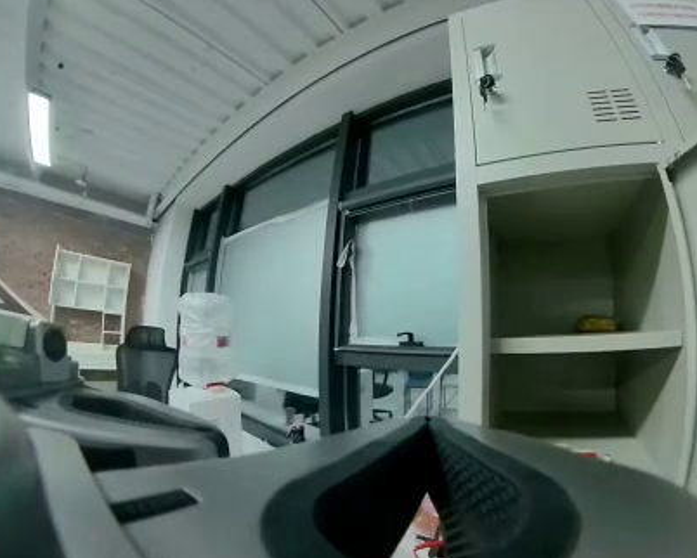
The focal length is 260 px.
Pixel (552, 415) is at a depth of 464 millimetres.
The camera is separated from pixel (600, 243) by 457 millimetres.
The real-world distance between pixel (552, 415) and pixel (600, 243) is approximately 465 millimetres.
